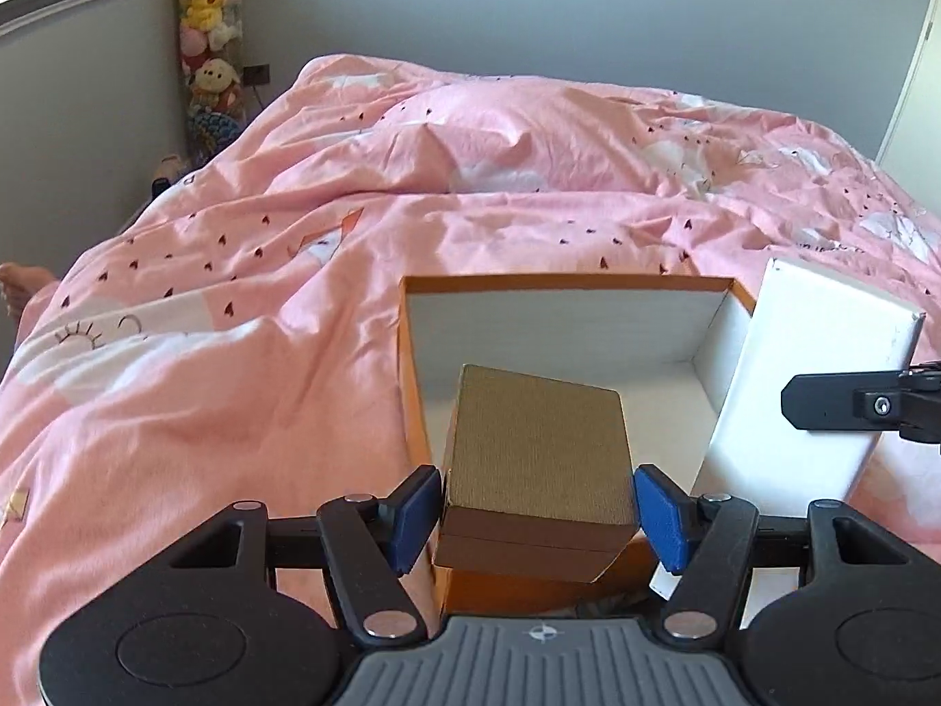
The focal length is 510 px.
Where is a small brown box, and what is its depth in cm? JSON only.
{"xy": [537, 465], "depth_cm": 13.3}
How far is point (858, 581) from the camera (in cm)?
6.1
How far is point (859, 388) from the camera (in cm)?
13.9
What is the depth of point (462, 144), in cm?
62.6
